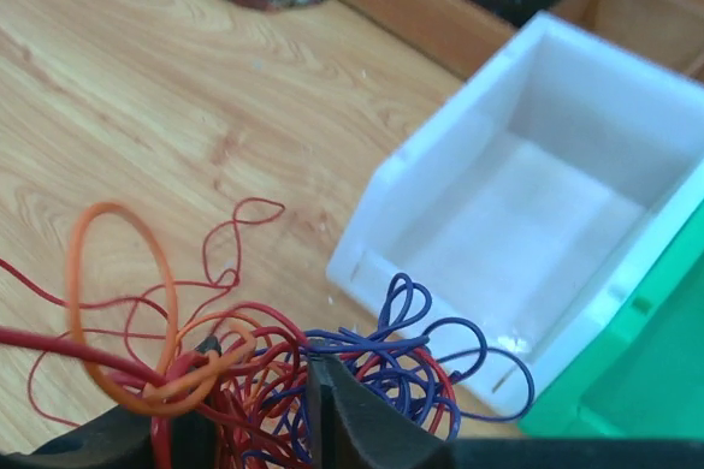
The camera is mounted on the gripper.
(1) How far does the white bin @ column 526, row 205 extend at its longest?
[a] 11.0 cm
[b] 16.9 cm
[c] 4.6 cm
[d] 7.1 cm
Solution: [b]
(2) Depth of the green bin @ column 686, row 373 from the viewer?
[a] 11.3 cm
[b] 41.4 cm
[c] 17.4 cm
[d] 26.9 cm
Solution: [d]
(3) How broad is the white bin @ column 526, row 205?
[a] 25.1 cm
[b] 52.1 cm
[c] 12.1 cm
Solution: [c]
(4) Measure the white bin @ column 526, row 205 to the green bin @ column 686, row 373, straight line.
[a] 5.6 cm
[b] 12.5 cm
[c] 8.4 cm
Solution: [b]
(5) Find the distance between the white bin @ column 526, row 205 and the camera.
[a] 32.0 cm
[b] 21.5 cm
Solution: [a]
